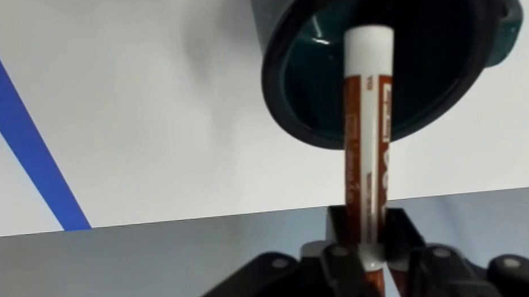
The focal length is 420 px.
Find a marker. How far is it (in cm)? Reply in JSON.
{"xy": [368, 149], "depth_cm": 15.2}
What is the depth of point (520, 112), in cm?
36.2
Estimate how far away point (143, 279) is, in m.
1.069
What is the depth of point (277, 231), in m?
1.173
